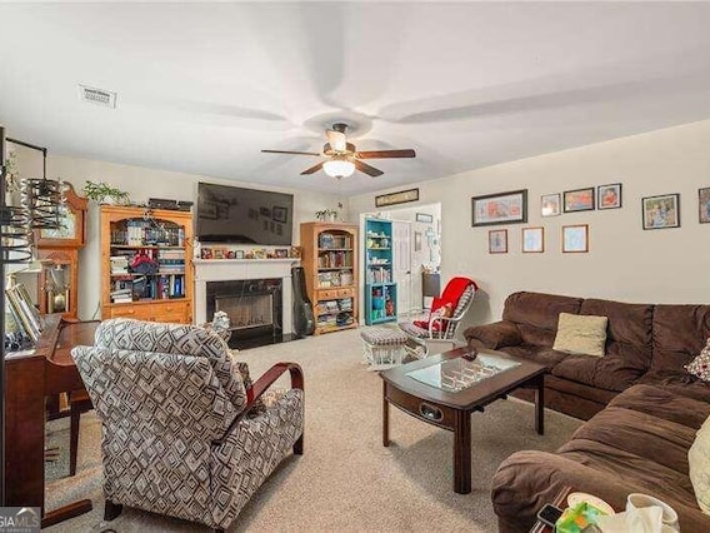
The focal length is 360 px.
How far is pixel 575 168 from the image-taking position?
3.81 meters

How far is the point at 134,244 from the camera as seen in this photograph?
4.40 meters

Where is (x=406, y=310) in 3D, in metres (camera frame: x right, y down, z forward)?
(1.12, 0.96, 7.78)

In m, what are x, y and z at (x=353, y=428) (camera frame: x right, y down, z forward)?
(-0.01, 1.22, 2.73)

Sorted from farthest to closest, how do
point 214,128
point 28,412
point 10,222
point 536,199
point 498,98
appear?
point 536,199
point 214,128
point 498,98
point 28,412
point 10,222

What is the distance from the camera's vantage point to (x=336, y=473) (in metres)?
2.17

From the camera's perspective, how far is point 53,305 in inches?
149

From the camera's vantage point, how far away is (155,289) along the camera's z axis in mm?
4586

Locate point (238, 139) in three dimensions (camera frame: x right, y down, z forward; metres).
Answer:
(-1.12, -1.22, 3.50)

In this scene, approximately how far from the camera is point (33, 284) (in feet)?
12.6

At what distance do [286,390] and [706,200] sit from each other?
3.77 metres

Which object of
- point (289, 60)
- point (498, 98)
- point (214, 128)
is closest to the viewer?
point (289, 60)

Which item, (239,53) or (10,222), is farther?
(239,53)

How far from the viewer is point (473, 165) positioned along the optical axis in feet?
14.8

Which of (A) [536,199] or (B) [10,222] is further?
(A) [536,199]

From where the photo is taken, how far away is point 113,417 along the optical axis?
168 centimetres

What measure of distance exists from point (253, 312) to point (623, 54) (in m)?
5.22

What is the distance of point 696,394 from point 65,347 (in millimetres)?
3916

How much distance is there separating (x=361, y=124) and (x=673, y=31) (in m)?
1.99

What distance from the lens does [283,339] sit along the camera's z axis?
5.61 meters

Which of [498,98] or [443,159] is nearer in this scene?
[498,98]

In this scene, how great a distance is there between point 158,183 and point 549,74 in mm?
4584

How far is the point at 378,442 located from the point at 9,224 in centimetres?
232
